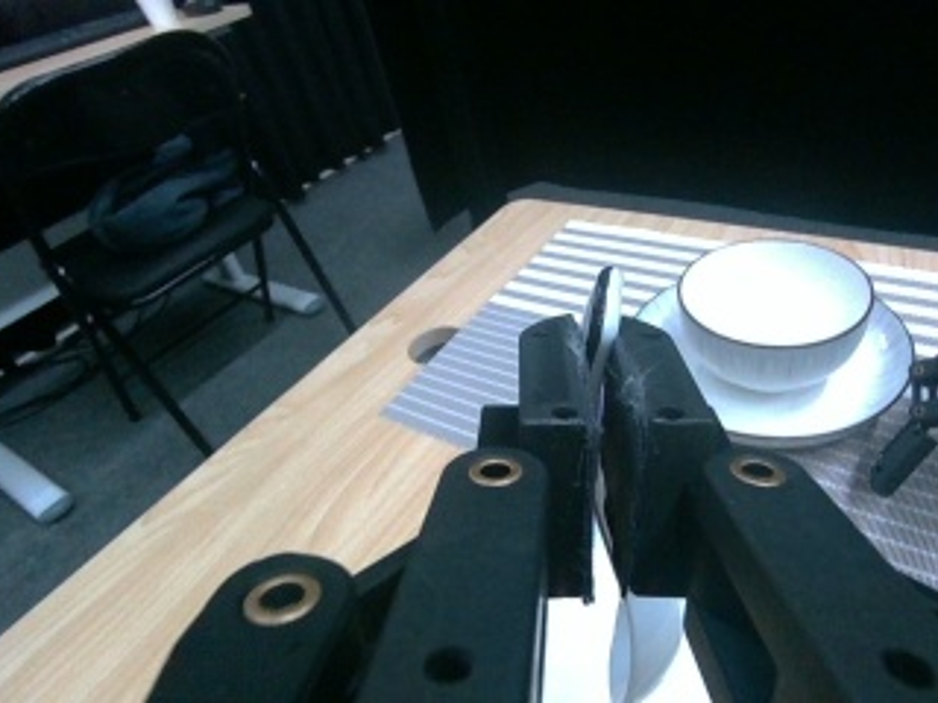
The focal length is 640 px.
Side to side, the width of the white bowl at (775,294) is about 11 cm.
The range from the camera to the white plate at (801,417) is 40 cm.
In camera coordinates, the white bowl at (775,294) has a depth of 43 cm.
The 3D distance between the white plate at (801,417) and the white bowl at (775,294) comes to 9 cm.
